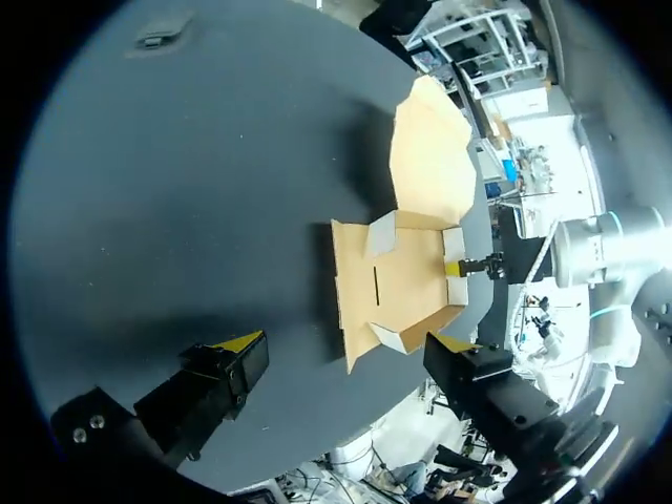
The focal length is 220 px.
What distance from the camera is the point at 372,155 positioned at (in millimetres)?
259

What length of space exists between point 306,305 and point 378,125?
0.859 ft

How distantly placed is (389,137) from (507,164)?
6.057ft

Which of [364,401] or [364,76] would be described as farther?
[364,76]

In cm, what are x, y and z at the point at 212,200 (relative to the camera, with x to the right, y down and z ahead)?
(-10.1, -4.5, 14.1)

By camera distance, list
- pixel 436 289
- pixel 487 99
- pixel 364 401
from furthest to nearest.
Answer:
pixel 487 99 → pixel 436 289 → pixel 364 401

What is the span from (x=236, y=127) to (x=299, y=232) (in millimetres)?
114

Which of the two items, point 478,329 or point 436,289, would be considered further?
point 478,329

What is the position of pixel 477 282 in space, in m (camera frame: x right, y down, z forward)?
(0.352, 0.062, 0.516)

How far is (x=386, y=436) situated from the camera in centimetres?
143.9

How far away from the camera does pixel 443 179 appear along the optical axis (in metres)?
0.256

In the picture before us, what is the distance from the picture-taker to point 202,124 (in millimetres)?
129

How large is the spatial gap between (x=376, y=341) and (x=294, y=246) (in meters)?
0.146

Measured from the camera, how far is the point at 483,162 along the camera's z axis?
282.6 cm

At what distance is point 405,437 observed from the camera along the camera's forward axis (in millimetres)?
1638

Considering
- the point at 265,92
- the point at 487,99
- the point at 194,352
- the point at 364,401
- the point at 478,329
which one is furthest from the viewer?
the point at 487,99

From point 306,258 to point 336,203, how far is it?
2.62 inches

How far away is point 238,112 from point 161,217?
4.50 inches

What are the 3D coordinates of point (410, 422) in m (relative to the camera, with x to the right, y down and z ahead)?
(0.626, 1.594, 1.665)

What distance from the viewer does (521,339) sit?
285.0 cm

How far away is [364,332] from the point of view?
23.3 centimetres

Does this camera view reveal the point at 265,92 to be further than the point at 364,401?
No

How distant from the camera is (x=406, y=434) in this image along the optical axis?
1.648m
